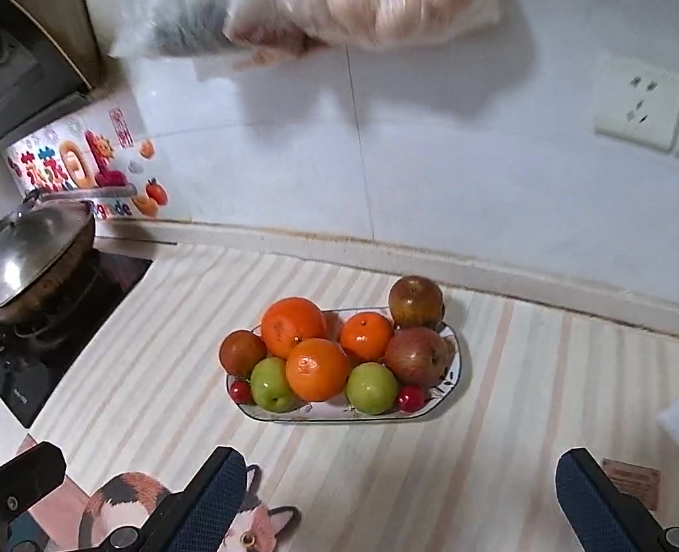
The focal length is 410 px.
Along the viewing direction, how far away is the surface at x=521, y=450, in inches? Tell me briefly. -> Around 14.0 in.
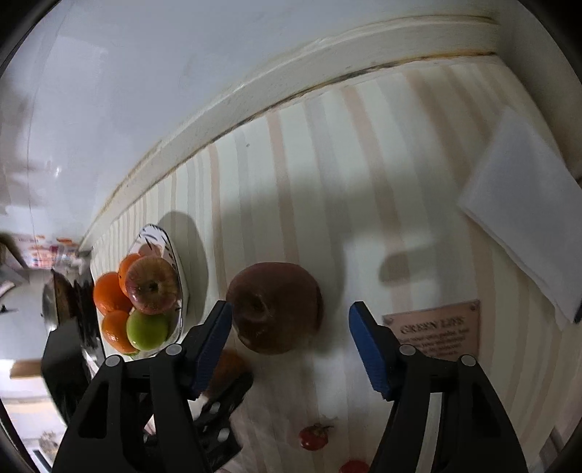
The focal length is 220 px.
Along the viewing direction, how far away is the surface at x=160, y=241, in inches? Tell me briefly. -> Around 9.7 in.
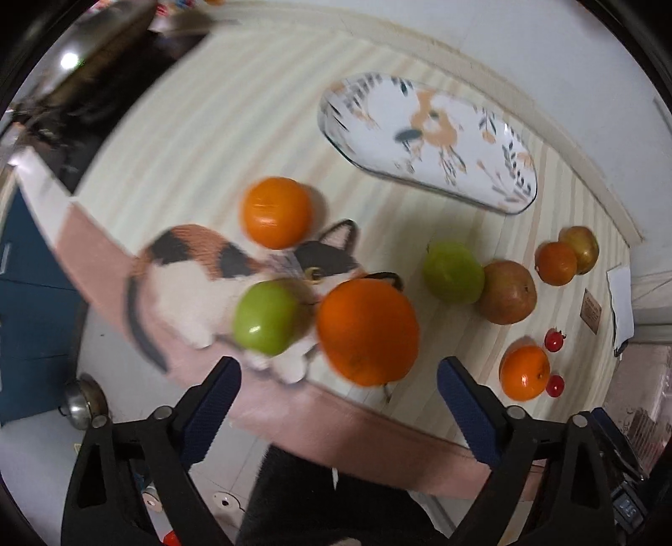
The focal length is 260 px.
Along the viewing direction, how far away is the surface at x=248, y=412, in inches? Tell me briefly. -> Around 8.7 in.
